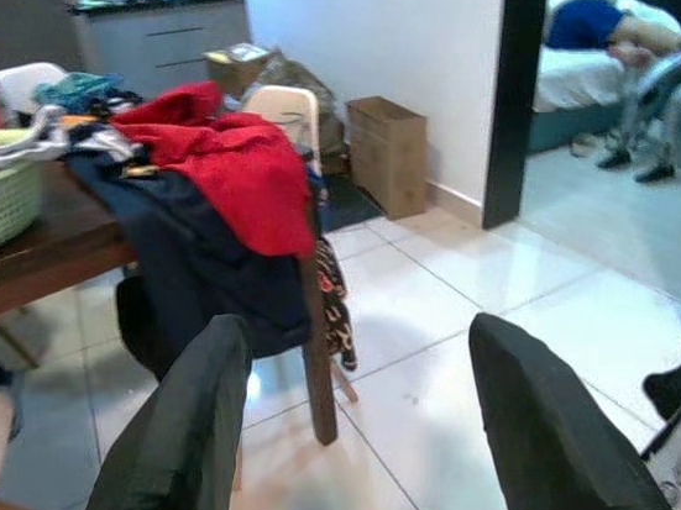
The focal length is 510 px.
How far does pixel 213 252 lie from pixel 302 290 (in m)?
0.182

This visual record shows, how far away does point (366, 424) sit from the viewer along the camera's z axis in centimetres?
115.5

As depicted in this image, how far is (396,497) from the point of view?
3.243 feet

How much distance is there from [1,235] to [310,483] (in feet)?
2.485

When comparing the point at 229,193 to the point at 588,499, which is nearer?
the point at 588,499

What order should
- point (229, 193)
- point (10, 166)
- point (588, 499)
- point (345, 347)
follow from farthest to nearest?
1. point (345, 347)
2. point (229, 193)
3. point (10, 166)
4. point (588, 499)

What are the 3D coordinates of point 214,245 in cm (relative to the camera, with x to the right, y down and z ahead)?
(-16.6, -1.3, 66.0)

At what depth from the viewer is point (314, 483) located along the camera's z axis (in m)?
1.030

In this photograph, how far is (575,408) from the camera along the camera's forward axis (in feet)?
0.240

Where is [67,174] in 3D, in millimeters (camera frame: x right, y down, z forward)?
(-424, -125, 773)

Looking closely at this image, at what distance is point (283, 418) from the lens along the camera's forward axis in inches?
47.05

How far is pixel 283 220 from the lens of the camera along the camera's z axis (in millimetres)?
674

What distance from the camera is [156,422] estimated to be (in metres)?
0.069

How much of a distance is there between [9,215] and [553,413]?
24.76 inches

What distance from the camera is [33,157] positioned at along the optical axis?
54.1 centimetres

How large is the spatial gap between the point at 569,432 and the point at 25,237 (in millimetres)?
661

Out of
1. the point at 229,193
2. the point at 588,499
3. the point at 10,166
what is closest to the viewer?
the point at 588,499

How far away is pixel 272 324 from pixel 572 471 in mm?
737

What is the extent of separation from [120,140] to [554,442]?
32.16 inches

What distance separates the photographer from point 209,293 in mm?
708

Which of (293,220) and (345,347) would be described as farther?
(345,347)

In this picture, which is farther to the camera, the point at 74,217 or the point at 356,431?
the point at 356,431

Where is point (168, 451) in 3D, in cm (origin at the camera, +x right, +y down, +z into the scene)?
(-2.3, 2.6, 6.5)
